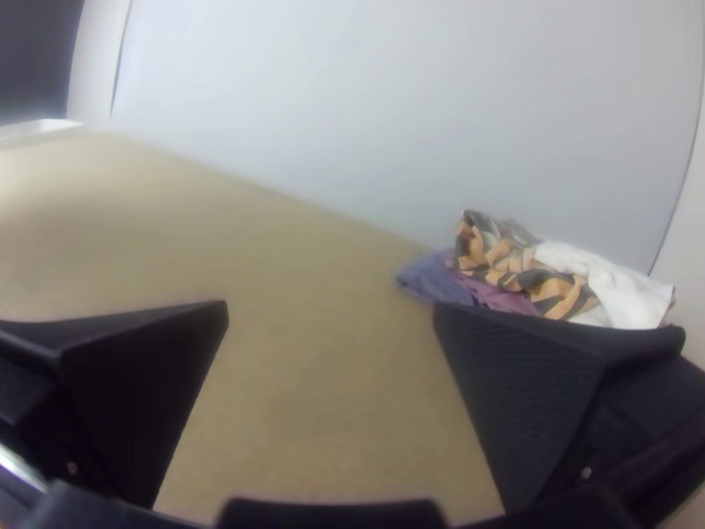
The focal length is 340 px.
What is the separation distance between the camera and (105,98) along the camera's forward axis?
1.008m

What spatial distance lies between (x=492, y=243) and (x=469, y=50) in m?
0.493

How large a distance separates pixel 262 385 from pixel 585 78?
0.781m

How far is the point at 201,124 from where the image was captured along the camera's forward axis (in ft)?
2.830

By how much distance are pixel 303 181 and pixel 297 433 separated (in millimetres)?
686

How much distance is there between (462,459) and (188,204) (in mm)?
483

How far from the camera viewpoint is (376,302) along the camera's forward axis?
37.6cm

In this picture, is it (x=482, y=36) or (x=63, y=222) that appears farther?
(x=482, y=36)

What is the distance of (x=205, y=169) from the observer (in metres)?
0.630

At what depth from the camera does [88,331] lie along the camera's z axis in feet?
0.160

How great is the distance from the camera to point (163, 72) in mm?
854

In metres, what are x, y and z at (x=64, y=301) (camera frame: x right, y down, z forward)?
(-0.256, 0.043, 0.219)

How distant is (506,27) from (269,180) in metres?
0.691

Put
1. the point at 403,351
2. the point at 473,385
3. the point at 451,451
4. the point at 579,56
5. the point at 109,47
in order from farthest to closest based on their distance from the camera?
the point at 109,47, the point at 579,56, the point at 403,351, the point at 451,451, the point at 473,385

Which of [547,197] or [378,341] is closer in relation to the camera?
[378,341]

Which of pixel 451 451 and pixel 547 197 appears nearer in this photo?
pixel 451 451

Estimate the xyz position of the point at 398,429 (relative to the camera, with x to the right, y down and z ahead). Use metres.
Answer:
(0.035, 0.124, 0.228)

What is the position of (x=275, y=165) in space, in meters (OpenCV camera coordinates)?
(-0.196, -0.253, 0.819)

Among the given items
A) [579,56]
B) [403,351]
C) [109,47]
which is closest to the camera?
[403,351]

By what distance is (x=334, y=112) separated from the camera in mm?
719

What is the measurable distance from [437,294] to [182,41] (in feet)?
3.435

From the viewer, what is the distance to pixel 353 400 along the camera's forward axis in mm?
245

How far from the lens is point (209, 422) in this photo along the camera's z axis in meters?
0.190
